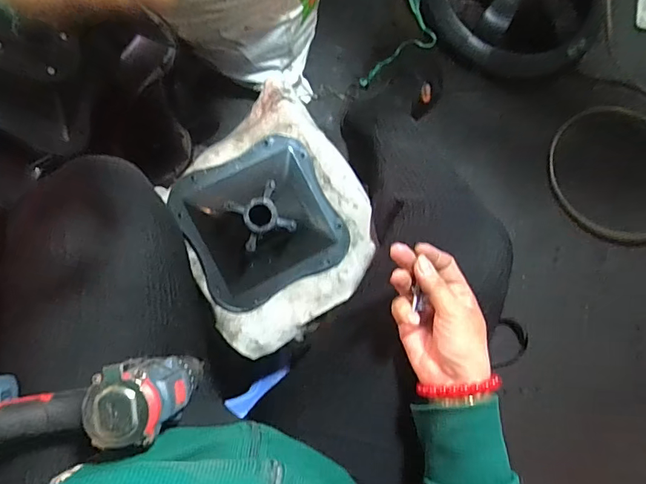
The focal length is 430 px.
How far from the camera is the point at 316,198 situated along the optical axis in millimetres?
560

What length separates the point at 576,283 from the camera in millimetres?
879

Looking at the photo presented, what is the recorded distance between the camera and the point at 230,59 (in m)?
0.727

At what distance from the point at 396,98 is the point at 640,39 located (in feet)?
2.200

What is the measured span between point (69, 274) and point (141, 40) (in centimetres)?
36.3

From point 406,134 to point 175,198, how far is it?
13.26 inches

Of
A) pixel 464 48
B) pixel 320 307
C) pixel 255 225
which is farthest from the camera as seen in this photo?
pixel 464 48

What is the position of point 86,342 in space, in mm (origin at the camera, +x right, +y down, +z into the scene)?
(-222, 95, 413)

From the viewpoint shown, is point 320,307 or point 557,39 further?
point 557,39

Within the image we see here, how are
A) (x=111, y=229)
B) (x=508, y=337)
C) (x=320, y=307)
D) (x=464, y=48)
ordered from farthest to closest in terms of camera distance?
1. (x=464, y=48)
2. (x=508, y=337)
3. (x=320, y=307)
4. (x=111, y=229)

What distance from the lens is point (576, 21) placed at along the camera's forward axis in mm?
921

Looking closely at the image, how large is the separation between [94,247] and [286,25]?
1.613 ft

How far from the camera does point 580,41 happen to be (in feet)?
3.051

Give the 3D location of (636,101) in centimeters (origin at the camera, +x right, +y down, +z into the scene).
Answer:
(71.6, -32.0, 97.7)

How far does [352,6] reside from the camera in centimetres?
87.8

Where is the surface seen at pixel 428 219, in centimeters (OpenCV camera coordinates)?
(11.9, -2.5, 48.4)

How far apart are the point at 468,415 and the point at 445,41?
830 millimetres

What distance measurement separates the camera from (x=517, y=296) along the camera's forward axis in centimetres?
87.2

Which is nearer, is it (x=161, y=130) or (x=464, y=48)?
(x=161, y=130)

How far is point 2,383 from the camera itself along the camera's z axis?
0.403 metres

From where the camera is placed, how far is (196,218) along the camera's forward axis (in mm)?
538

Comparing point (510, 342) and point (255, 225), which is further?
point (510, 342)

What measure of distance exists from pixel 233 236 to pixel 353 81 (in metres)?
0.491
